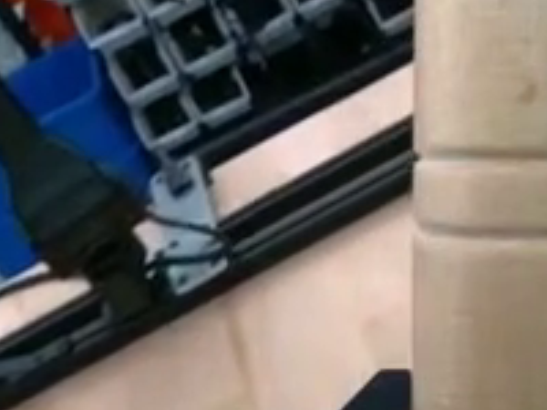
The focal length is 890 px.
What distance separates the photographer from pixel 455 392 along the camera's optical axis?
83mm

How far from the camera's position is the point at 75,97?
245.2cm

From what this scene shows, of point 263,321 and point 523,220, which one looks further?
point 263,321

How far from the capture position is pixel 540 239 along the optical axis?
0.08 metres

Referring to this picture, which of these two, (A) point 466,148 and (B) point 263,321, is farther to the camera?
(B) point 263,321

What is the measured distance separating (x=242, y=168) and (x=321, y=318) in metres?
0.24

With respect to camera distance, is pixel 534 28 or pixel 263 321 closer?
pixel 534 28

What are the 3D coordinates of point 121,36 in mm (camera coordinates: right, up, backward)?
(-364, 413, -2279)

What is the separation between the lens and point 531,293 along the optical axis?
80 mm

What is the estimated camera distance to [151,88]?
2.32 m

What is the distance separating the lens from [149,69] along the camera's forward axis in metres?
2.36

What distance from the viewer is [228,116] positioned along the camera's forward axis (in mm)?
2389

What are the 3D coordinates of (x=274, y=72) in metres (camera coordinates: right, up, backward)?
(0.014, 0.359, -2.454)

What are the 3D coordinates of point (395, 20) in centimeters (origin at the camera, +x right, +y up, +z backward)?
(33.6, 49.7, -239.4)

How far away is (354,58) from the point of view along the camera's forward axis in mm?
2455

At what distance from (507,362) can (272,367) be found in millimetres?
587

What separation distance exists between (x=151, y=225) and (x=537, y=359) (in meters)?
0.76

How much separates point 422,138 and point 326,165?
701 mm

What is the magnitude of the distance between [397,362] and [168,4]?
1805 mm

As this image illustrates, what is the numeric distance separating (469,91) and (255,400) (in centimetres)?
58.3

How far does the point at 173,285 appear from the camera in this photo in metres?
0.76
